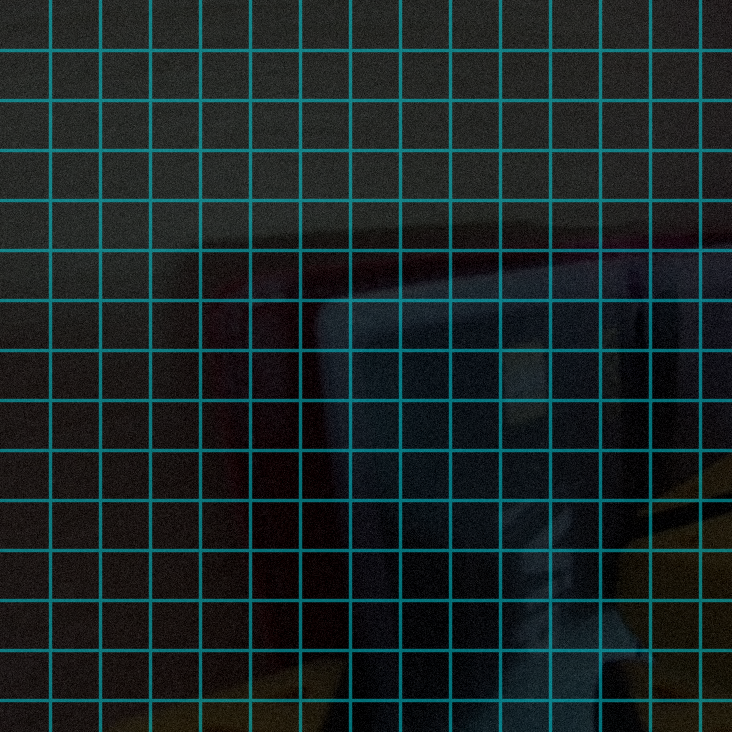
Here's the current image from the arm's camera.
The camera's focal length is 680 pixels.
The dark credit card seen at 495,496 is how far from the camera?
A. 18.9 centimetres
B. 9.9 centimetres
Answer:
B
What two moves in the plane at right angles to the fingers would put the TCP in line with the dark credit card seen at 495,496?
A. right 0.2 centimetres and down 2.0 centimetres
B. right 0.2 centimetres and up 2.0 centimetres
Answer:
B
